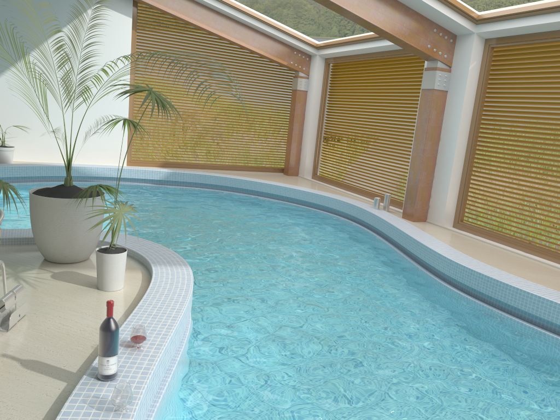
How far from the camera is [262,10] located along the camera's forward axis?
683 inches

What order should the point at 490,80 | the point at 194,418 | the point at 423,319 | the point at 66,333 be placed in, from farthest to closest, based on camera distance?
the point at 490,80 → the point at 423,319 → the point at 66,333 → the point at 194,418

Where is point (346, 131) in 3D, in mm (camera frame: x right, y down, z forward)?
(1586, -1858, 11485)

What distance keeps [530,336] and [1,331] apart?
4437 millimetres

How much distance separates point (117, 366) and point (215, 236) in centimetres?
441

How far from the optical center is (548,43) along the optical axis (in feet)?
22.4

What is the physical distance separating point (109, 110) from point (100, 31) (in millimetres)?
1667

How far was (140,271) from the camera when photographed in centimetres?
452

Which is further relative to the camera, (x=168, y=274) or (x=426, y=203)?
(x=426, y=203)

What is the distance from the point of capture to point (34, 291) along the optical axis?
151 inches

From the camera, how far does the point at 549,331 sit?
4764 millimetres

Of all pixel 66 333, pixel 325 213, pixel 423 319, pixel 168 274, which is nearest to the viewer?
pixel 66 333

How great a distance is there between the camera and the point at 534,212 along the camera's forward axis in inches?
274

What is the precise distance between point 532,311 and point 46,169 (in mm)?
8858

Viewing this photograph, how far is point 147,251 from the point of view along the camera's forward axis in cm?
486

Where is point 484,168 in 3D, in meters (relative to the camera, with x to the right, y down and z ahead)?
(3.28, -0.67, 7.76)

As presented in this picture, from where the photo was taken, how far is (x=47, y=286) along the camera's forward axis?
3958mm

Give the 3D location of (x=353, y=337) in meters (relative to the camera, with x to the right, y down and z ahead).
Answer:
(0.63, 1.10, 4.18)

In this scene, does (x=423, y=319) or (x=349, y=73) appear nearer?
(x=423, y=319)

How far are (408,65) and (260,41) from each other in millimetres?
3752

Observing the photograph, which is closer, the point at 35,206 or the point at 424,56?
the point at 35,206

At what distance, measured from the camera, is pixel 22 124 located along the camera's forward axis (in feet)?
33.4

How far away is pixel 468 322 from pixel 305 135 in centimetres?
828
